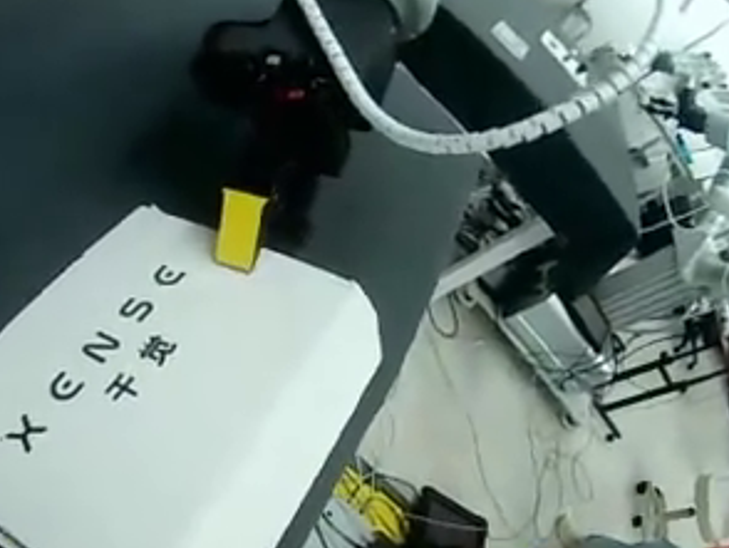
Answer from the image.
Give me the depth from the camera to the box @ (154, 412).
Close to 19.3 cm.
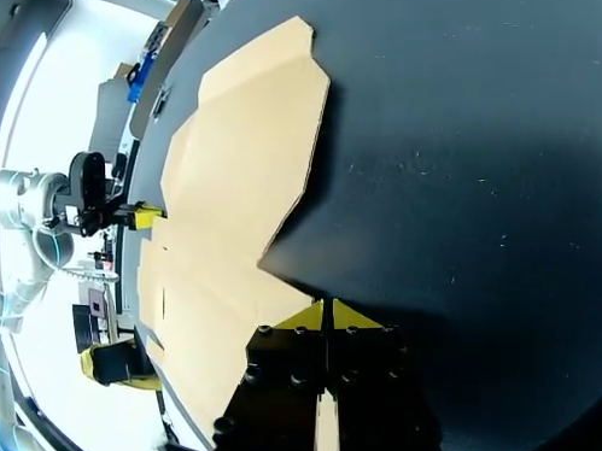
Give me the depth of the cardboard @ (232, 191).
Close to 17.5 cm.
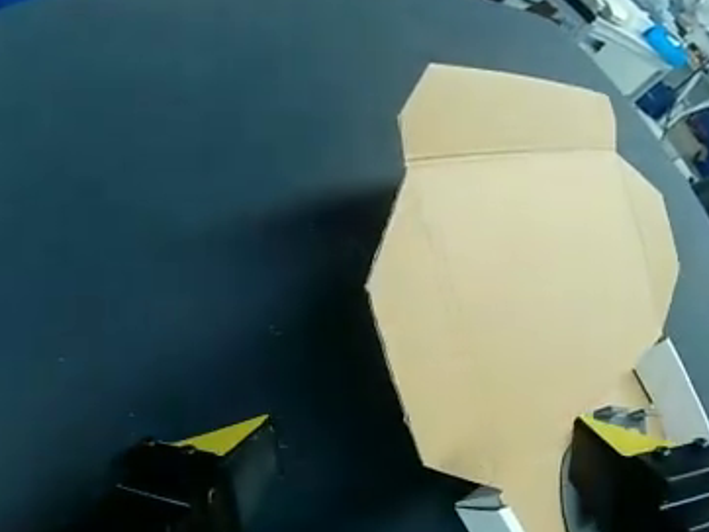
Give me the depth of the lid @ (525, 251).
Close to 17.2 cm.
